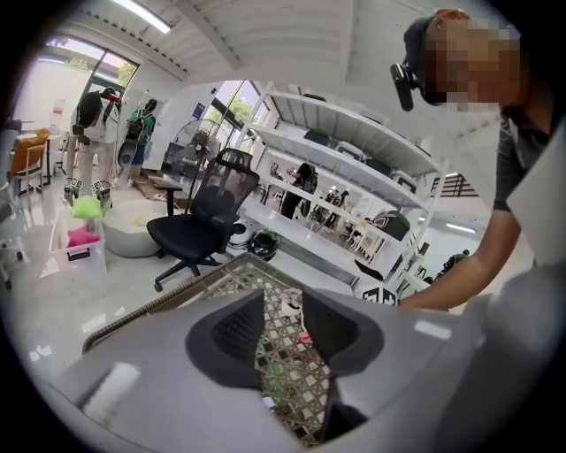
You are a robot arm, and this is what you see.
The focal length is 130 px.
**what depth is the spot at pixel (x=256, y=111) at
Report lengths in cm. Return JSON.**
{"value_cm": 109.1}

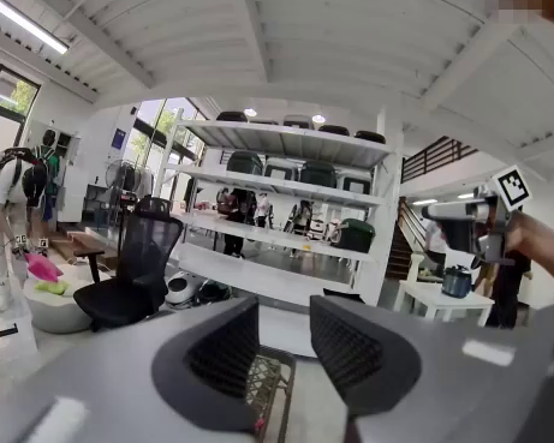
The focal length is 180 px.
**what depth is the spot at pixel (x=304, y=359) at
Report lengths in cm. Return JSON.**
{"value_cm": 133.9}

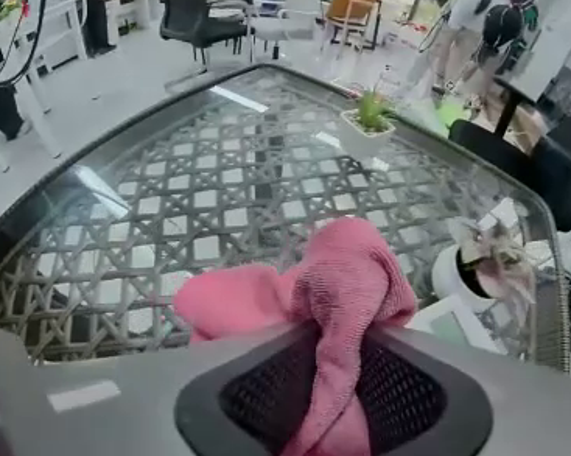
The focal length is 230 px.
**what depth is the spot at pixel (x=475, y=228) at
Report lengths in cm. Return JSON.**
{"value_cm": 14.0}

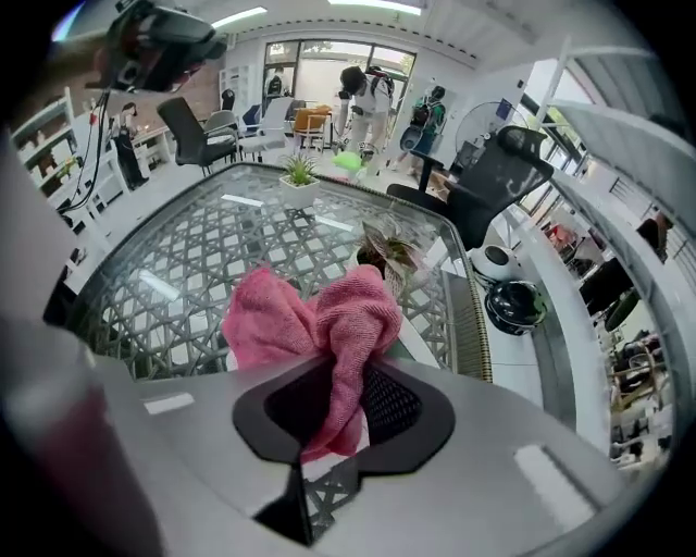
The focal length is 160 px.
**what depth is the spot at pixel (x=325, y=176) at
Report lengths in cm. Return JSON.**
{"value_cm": 36.6}

